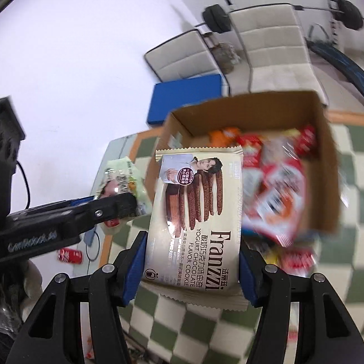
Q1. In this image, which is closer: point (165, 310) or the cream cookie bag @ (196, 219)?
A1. The cream cookie bag @ (196, 219).

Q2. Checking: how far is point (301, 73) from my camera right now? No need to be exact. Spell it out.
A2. Sixty-six centimetres.

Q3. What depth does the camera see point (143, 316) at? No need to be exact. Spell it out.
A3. Thirty-six centimetres.

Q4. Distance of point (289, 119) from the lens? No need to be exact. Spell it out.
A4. Twenty-nine centimetres.

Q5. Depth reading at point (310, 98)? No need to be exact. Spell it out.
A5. Twenty-two centimetres.

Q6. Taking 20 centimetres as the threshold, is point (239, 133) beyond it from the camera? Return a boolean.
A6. True

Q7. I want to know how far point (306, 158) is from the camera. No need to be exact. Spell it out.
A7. Twenty-eight centimetres.

